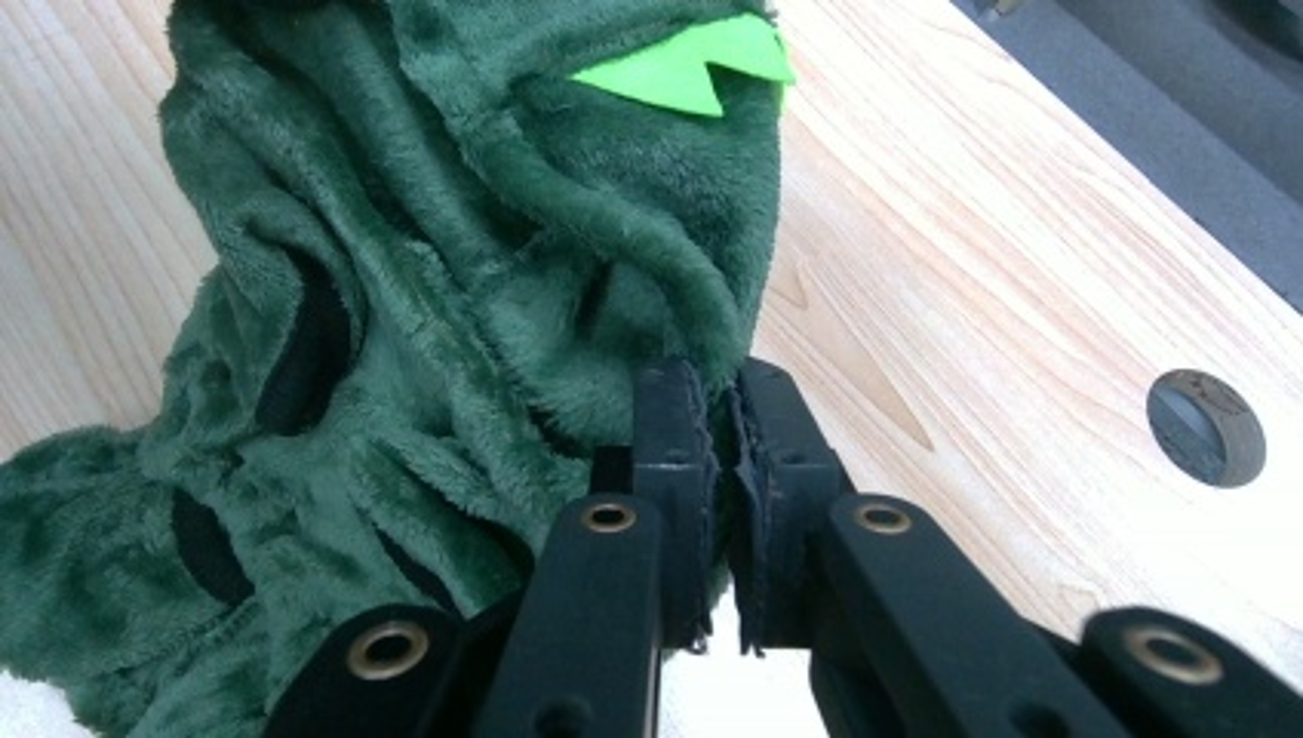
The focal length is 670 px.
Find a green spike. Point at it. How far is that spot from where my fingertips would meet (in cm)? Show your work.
Where the fingertips would meet: pixel (703, 407), depth ≈ 11.2 cm
Green spike: pixel (659, 75), depth ≈ 9.3 cm
Ahead = object depth − fingertip depth = 9.3 − 11.2 = -1.9 cm
Right of the fingertips ≈ -0.8 cm
Down from the fingertips ≈ -4.8 cm
Total distance = √(ahead² + right² + down²) = √((-1.9)² + (-0.8)² + (-4.8)²) = 5.2 cm
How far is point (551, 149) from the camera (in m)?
0.09
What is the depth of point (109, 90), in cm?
26.7
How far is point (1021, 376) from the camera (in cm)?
26.2
